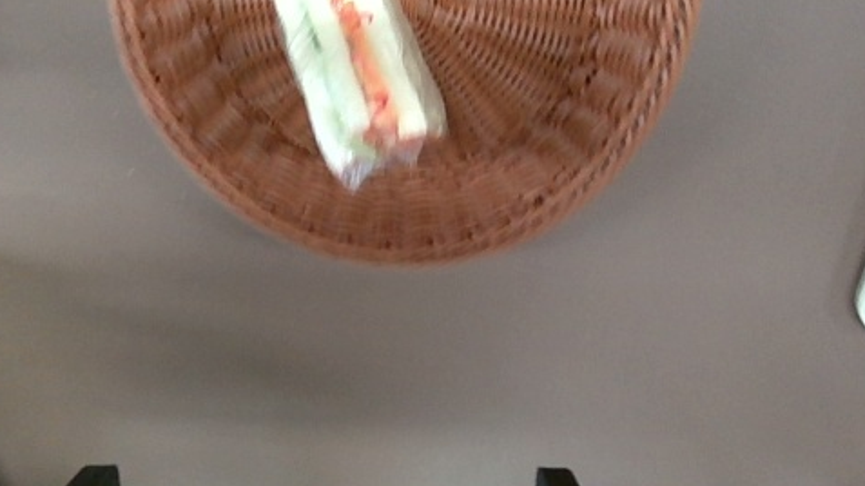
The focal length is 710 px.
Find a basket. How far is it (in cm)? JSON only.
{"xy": [563, 115], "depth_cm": 40.1}
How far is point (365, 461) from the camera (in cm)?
55.3
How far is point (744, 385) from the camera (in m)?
0.50
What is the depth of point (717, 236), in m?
0.45
